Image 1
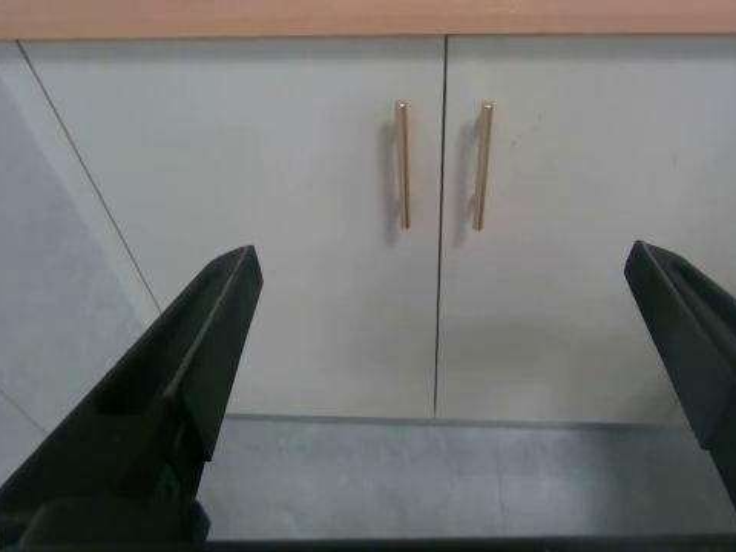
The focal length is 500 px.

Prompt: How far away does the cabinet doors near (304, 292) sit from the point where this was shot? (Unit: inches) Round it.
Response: 27

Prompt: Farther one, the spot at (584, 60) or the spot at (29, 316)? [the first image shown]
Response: spot at (29, 316)

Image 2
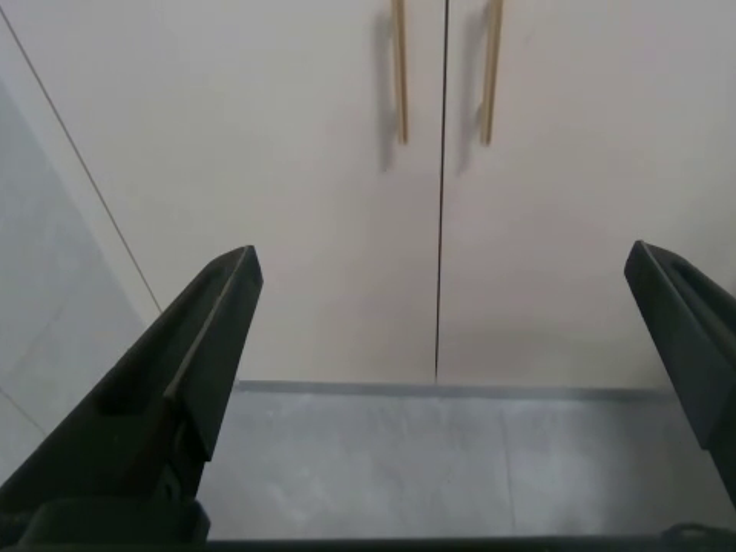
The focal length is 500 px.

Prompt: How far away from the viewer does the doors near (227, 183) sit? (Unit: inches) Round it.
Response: 22

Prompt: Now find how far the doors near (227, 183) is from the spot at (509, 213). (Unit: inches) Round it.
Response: 12

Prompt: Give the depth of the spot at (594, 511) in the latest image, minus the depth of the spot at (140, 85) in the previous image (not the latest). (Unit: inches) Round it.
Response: 10

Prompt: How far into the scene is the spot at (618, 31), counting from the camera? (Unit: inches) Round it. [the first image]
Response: 16

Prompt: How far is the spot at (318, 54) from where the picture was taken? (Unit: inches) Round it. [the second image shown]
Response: 18

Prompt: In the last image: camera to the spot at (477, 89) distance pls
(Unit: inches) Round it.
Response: 18

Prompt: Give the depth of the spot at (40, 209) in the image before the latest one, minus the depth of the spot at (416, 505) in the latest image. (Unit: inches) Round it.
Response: -8

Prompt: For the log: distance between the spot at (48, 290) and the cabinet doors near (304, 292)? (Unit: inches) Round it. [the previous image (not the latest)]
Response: 11

